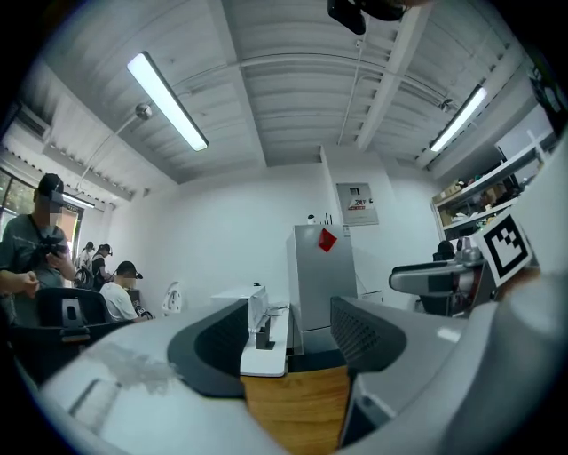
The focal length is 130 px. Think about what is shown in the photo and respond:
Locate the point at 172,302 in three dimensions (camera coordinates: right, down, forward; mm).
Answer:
(-1546, 988, 1349)

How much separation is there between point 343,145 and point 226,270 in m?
2.345

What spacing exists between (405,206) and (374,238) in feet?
3.043

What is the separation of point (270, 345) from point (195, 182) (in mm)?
2387

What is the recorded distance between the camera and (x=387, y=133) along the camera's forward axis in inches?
56.33

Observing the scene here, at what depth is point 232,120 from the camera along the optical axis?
49.39 inches

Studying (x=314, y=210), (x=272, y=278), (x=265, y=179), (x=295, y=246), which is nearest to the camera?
(x=295, y=246)

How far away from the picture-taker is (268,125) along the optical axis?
1.405m

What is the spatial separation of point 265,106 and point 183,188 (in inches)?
71.84

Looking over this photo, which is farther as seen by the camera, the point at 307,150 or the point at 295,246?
the point at 307,150

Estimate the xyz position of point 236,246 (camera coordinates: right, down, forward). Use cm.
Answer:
(-62.7, 21.2, 159.8)

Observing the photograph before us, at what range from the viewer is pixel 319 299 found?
92.2 cm

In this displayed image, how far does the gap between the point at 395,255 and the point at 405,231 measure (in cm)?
35.6

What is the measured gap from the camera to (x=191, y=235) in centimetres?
167.3

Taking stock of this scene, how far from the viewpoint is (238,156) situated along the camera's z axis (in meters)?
1.835

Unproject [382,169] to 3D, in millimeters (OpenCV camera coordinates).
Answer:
(1343, -854, 1569)

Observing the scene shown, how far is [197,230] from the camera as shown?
168.7 cm

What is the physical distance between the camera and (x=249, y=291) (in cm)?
105.1

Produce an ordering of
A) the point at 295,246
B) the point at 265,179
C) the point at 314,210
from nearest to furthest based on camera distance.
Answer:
the point at 295,246
the point at 314,210
the point at 265,179

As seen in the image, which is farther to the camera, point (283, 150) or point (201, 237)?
point (283, 150)

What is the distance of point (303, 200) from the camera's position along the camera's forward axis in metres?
1.695

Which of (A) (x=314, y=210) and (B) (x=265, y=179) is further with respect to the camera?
(B) (x=265, y=179)

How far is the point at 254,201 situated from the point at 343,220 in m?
1.139
